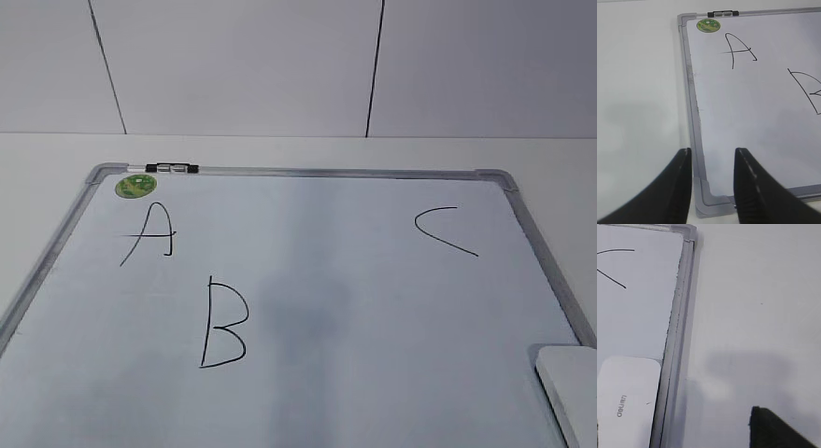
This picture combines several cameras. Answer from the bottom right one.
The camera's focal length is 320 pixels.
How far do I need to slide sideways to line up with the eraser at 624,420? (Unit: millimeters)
left: 41 millimeters
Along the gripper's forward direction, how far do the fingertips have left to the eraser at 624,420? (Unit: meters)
roughly 0.140 meters
